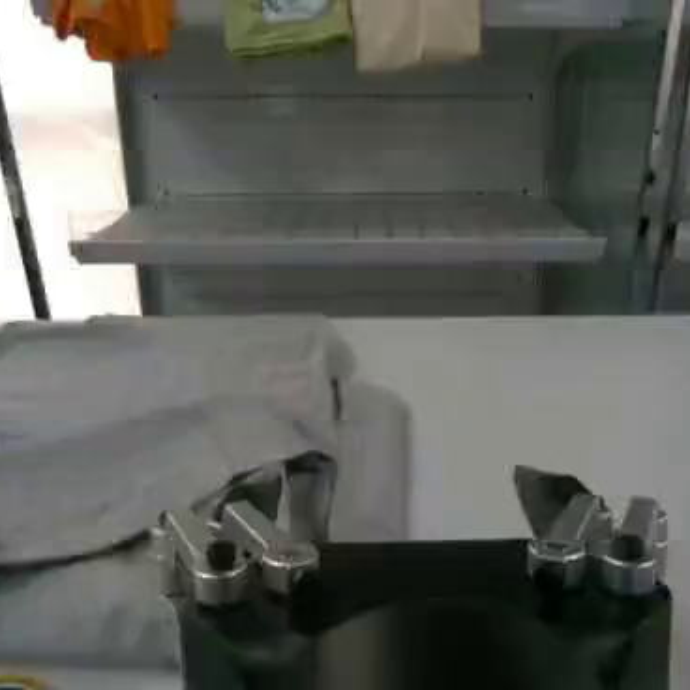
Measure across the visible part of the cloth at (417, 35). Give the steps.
Real span ≈ 18.8 cm
Endpoints: (355, 35), (480, 35)
Apparent span = 480 - 355 = 125 px
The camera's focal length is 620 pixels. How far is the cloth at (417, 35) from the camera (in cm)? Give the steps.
Distance = focal length × real span / apparent span = 620 × 18.8 / 125 = 93.2 cm
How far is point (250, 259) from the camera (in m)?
1.039
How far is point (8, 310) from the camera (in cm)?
172.0
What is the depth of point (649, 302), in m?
0.977
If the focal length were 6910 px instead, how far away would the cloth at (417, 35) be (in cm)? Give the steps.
Distance = focal length × real span / apparent span = 6910 × 18.8 / 125 = 1039.3 cm
